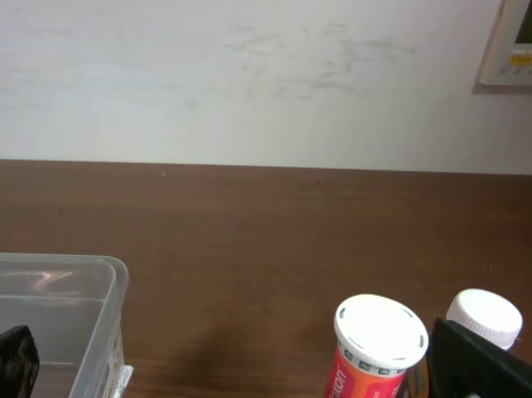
Would packing the bottle at [481, 310] away shrink the tally of items left of the gripper in the camera's view?
No.

To close up the packing gap between the gripper and the bottle at [481, 310], which direction should the bottle at [481, 310] be pushed, as seen from the camera, right or left?
Left.

